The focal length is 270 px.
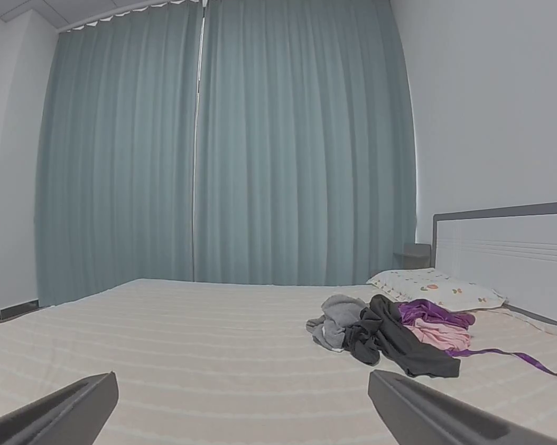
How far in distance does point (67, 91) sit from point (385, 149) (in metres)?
2.871

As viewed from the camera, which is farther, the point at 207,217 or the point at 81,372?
the point at 207,217

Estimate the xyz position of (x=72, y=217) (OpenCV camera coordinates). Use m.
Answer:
(-1.777, -0.071, 1.979)

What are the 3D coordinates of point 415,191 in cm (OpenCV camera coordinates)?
(105.5, -24.5, 203.1)

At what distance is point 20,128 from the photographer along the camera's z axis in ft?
5.742

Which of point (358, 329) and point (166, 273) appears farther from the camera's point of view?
point (166, 273)

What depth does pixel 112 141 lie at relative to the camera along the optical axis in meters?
2.006

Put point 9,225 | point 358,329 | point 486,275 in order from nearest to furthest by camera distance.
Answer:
point 358,329 → point 486,275 → point 9,225

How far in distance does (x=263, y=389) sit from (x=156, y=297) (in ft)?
2.941

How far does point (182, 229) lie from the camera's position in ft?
6.524

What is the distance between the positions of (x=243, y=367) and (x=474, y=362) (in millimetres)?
606

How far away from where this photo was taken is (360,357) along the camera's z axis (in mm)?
655

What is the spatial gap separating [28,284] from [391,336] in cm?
285.1

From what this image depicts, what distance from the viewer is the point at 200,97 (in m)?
2.026

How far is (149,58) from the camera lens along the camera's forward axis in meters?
2.036

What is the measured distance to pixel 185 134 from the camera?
201.3 centimetres

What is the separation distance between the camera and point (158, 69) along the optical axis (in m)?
2.031

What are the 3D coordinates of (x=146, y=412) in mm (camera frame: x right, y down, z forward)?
(-231, 340, 386)

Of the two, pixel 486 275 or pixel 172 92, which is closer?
pixel 486 275

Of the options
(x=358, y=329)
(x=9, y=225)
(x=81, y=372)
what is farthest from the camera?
(x=9, y=225)

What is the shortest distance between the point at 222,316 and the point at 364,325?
52.1 cm

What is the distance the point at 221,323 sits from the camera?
2.965 ft

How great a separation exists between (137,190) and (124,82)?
1.000 m
